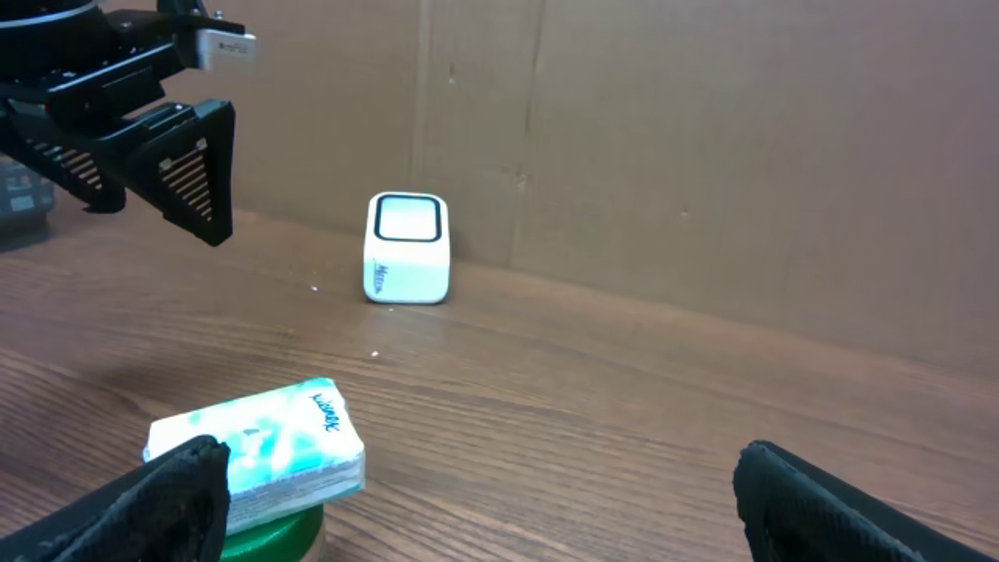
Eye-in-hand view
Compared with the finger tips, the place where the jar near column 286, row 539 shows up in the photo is lower.
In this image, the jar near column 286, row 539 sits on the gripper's left.
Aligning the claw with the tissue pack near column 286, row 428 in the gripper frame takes 0.086m left and 0.070m down.
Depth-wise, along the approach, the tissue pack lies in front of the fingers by 0.090m.
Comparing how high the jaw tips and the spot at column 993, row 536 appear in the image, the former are higher.
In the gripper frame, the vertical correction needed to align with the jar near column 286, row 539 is 0.096m down.
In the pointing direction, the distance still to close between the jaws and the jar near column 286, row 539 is 0.058m.
